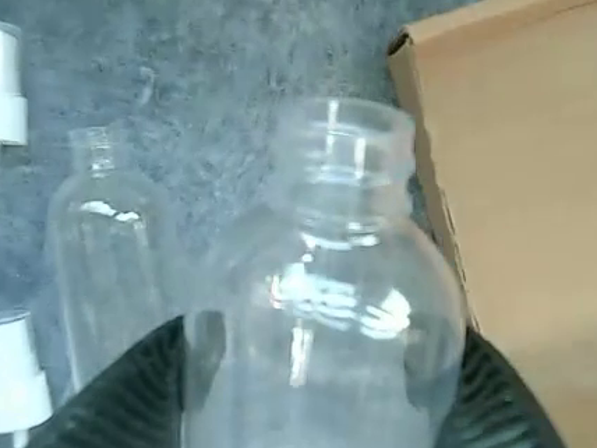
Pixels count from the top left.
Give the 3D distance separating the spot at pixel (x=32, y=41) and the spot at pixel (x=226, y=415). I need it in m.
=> 0.177
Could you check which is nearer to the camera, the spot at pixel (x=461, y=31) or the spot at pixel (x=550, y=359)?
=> spot at pixel (x=461, y=31)
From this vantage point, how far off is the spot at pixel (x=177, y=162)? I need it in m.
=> 0.235
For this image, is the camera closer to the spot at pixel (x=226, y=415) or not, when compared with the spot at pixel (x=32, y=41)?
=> yes
